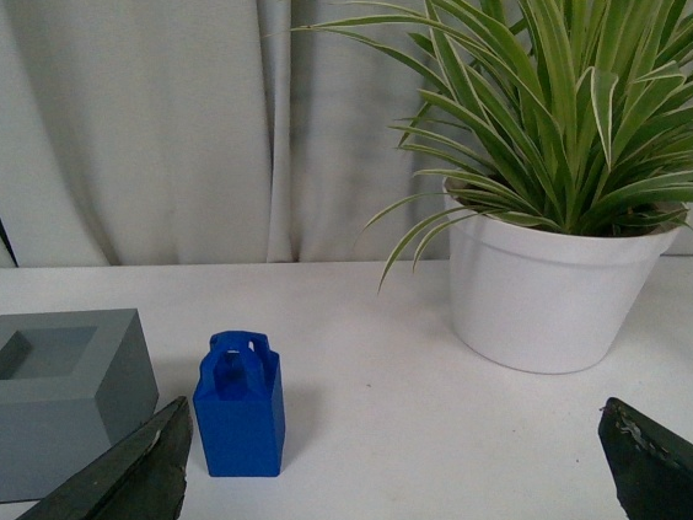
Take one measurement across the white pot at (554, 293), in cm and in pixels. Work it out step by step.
Real size ≈ 14.7 cm
Edges: (450, 291), (635, 299)
Size in the image = sqrt((635 - 450)^2 + (299 - 291)^2) = 185 px
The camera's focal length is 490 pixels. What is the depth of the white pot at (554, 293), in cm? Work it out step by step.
Distance from the camera = focal length * real size / size in the image = 490 * 14.7 / 185 = 38.9 cm
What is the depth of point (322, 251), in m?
0.59
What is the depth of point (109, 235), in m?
0.57
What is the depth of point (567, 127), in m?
0.33
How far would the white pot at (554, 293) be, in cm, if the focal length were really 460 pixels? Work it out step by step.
Distance from the camera = focal length * real size / size in the image = 460 * 14.7 / 185 = 36.6 cm
